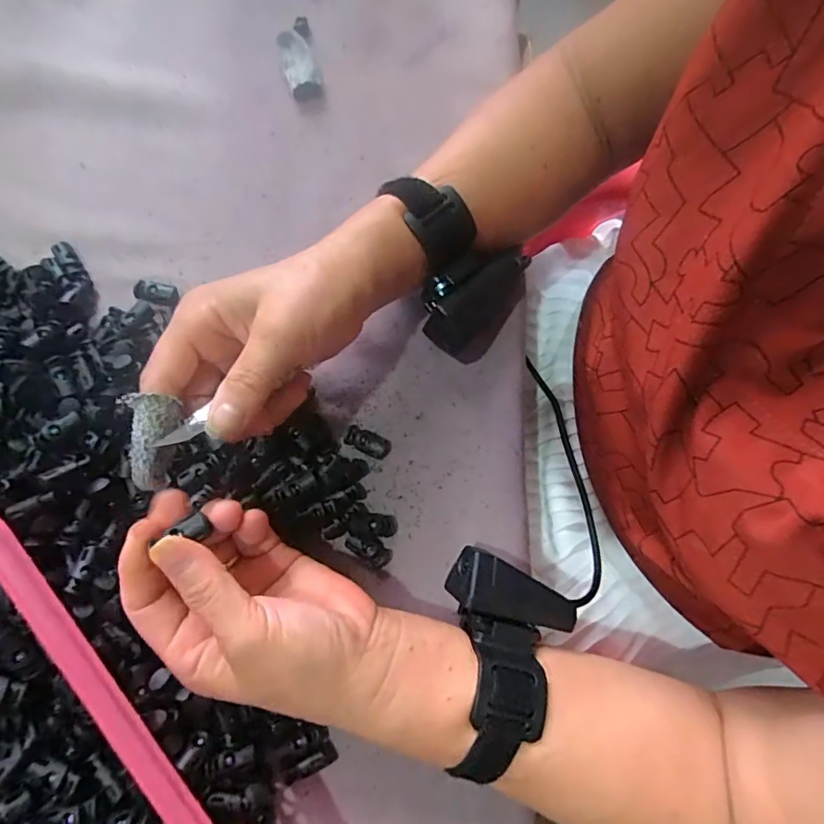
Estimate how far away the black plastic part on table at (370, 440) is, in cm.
33.3
